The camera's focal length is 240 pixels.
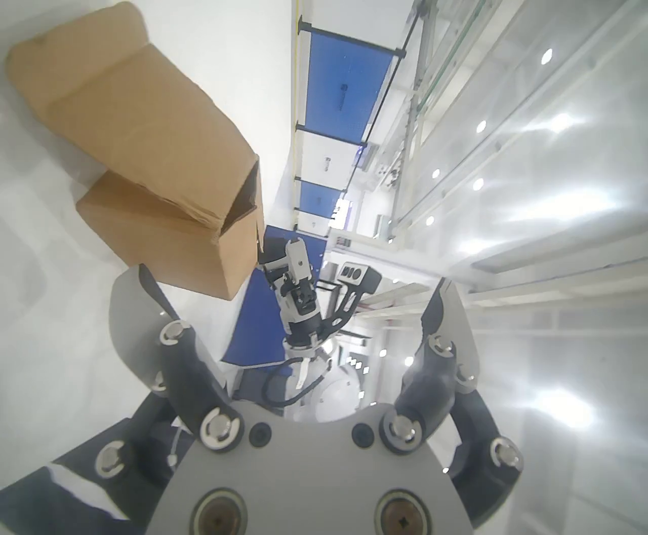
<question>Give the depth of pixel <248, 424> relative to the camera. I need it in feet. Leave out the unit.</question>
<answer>0.2</answer>
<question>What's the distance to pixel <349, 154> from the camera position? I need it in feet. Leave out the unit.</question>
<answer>12.5</answer>
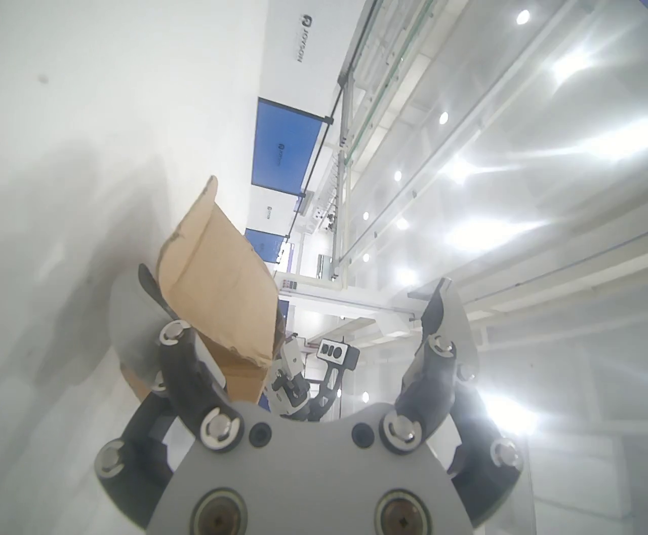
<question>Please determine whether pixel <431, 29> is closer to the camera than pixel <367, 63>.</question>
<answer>yep</answer>
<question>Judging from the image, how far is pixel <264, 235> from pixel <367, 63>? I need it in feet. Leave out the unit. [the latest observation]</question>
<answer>14.0</answer>
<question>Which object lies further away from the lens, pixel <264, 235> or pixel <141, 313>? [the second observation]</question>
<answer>pixel <264, 235></answer>
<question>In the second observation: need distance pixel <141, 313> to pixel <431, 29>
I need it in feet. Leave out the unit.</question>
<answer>20.0</answer>
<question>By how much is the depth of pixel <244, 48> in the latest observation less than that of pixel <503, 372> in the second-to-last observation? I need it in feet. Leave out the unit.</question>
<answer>13.8</answer>
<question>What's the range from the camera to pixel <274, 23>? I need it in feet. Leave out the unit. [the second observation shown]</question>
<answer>6.9</answer>
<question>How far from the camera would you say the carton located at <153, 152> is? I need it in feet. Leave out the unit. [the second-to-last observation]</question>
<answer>0.4</answer>
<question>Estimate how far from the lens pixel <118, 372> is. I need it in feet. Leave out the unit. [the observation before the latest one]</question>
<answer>0.6</answer>
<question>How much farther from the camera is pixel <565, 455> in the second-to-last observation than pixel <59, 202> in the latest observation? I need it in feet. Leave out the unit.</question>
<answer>10.3</answer>
